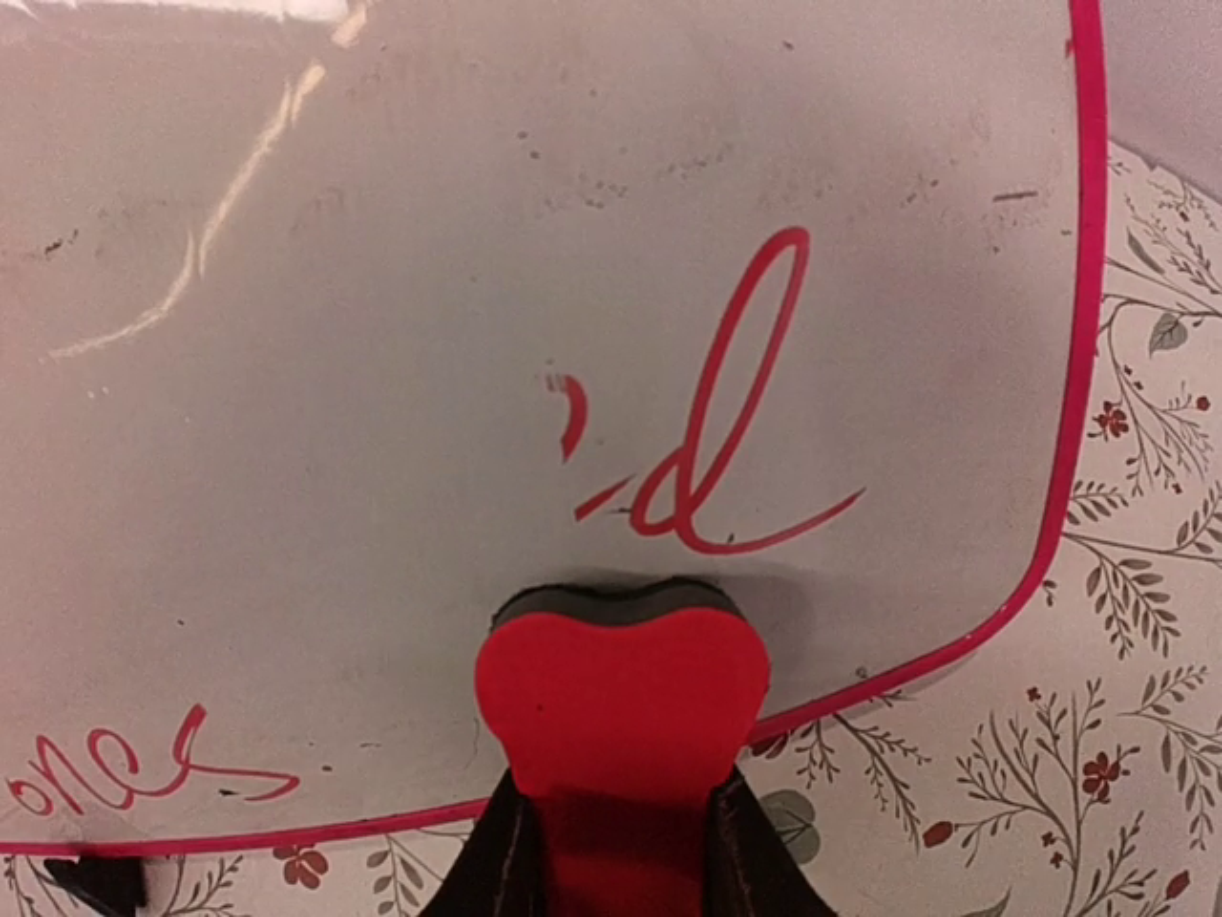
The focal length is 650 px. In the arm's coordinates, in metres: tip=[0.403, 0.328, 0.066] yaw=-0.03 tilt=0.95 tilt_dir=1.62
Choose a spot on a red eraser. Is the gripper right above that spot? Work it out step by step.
Red eraser: pixel (621, 707)
Going straight down, the gripper lands at: (623, 789)
Error right in the picture ≈ 0.002 m
Error up in the picture ≈ 0.011 m
Picture right, in the arm's axes = (cos(yaw), sin(yaw)) = (cos(-0.03), sin(-0.03)) = (1.000, -0.030)
Picture up, in the arm's axes = (-sin(yaw), cos(yaw)) = (0.030, 1.000)
Move = error right × picture right + error up × picture up = 0.002 × (1.000, -0.030) + 0.011 × (0.030, 1.000) = (0.002, 0.011) m
New position = tip + move = (0.403, 0.328) + (0.002, 0.011) = (0.405, 0.339) m
Distance to move = √(0.002² + 0.011²) = 0.011 m
Lined up (within 0.02 m)? 0.011 < 0.02, so yes
